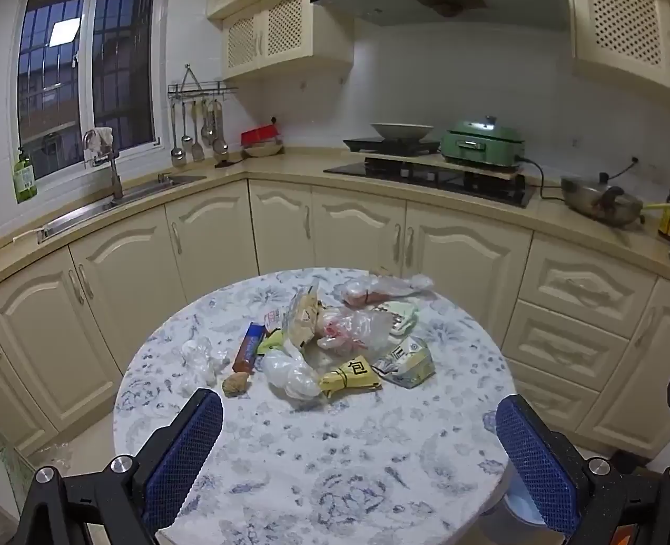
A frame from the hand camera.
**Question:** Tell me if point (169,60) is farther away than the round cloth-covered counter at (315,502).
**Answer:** yep

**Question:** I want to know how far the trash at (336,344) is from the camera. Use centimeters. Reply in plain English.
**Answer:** Close to 46.6 cm.

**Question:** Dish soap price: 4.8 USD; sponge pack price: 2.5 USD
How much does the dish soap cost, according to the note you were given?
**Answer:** 4.8 USD

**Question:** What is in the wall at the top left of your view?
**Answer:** It is a window with bars outside it.

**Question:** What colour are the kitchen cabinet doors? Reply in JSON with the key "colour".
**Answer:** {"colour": "cream"}

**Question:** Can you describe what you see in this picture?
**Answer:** I see a kitchen with cream cabinets and a round table covered in a floral cloth, with a pile of plastic bags and food wrappers on it and two gripper fingers in the foreground.

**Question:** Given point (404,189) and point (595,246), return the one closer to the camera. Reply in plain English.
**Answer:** Point (595,246).

